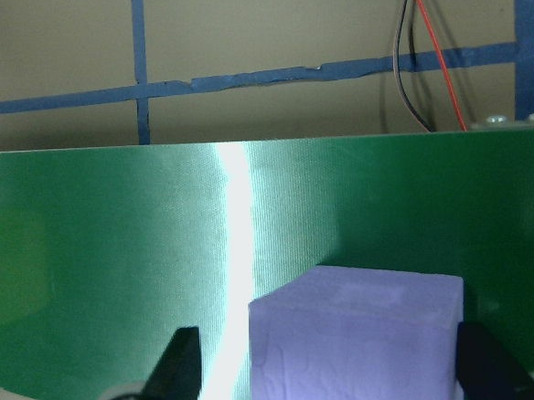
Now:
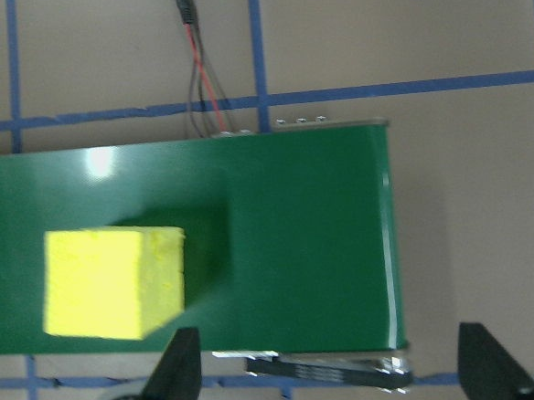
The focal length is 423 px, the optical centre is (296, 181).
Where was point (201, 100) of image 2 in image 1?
[412, 53]
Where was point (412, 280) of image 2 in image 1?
out of view
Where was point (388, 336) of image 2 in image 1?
out of view
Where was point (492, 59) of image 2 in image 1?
out of view
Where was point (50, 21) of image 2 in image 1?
out of view
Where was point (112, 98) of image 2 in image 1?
[270, 52]
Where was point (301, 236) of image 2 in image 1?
out of view
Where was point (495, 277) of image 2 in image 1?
out of view
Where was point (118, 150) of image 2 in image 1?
[298, 145]
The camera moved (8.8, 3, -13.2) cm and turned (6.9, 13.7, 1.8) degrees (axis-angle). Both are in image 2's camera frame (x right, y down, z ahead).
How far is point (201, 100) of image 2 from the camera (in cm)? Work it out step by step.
Same point in image 1: (412, 53)
Lens distortion: small
With the camera's turn undone = (412, 53) rotated by (-6.9, -13.7, -1.8) degrees = (303, 109)
Parallax in x = 303 - 201 = 102 px
Pixels from centre = 303 - 296 = 7 px
Depth = (focal length * move right - pixels from centre * move ahead) / parallax = (423 * 8.8 - 7 * (-13.2)) / 102 = (3722.4 - (-92.4)) / 102 = 3814.8 / 102 = 37.4 cm
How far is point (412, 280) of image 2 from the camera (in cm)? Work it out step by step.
Same point in image 1: out of view, so can't triangulate
Estimated depth: about 34.6 cm
